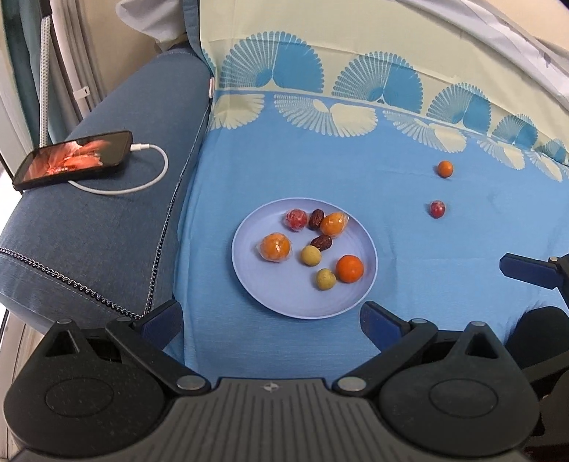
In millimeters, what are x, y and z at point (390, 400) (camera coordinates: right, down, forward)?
(25, 39, 51)

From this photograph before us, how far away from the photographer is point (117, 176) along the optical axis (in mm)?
256

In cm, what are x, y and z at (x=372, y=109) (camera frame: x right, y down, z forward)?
(23.8, -32.6, 66.0)

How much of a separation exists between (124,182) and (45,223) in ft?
0.328

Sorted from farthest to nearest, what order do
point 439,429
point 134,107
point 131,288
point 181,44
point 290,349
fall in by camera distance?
point 181,44 > point 134,107 > point 290,349 > point 131,288 > point 439,429

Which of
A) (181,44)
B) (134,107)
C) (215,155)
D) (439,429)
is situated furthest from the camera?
(181,44)

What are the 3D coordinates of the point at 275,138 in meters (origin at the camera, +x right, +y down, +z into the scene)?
(-0.018, -0.198, 0.563)

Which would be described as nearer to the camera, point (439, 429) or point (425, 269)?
point (439, 429)

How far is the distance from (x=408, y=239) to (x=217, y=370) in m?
0.340

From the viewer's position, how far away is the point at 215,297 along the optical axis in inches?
12.81

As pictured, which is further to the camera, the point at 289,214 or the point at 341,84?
the point at 341,84

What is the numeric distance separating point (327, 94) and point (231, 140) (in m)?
0.294

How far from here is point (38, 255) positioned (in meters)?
0.169

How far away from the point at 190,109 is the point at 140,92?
10.5cm

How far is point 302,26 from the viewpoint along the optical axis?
20.65 inches

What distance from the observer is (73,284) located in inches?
7.09

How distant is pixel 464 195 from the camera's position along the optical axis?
497 mm

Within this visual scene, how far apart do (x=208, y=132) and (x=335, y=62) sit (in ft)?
1.187

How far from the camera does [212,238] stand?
15.04 inches

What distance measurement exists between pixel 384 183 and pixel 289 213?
0.222 m

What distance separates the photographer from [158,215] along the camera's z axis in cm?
32.5

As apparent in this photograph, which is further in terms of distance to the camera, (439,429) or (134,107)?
(134,107)

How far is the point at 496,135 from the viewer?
0.694m
